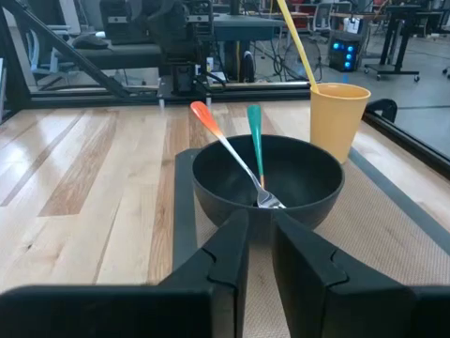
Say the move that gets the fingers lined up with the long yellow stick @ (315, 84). 103 millimeters to the right and 20 millimeters up, then it's aligned.
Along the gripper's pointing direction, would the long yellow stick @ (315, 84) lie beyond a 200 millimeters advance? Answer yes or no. yes
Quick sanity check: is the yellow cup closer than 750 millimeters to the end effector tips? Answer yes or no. yes
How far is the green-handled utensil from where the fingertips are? My estimate: 268 millimeters.
